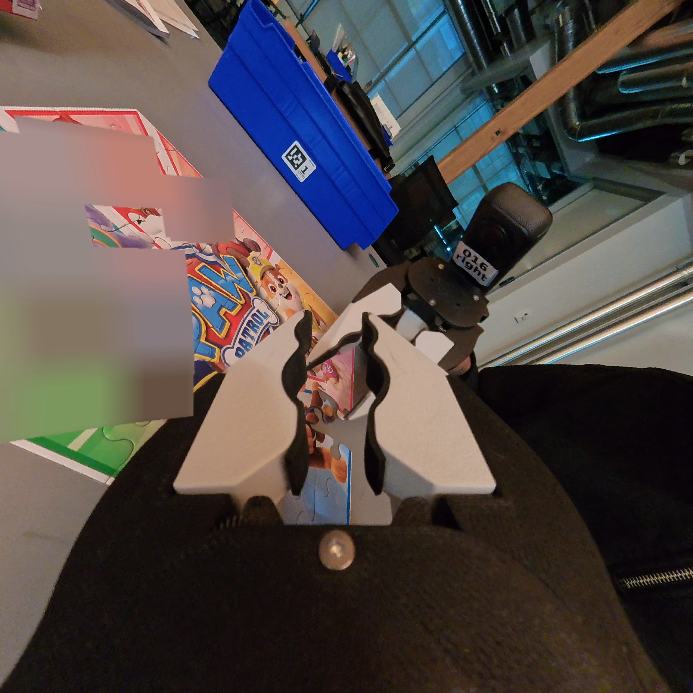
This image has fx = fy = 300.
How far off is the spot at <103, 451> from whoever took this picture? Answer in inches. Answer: 4.2 in.
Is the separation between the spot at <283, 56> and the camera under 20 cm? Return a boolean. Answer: False
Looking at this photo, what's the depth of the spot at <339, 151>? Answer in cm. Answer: 39.0 cm.
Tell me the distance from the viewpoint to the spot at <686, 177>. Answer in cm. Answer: 243.6 cm.
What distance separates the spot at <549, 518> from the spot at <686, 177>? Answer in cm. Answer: 382.4 cm.
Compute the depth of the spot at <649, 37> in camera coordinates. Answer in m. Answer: 1.990 m.
